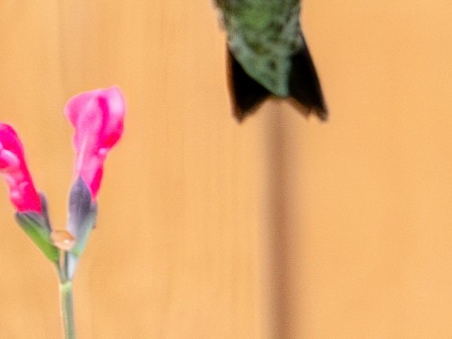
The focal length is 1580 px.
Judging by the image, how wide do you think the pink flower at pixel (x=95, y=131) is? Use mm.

10 millimeters.

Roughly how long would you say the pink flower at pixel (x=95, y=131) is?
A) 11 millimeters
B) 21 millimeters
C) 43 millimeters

B

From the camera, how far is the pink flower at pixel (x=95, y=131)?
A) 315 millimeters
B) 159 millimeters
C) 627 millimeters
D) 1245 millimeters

A

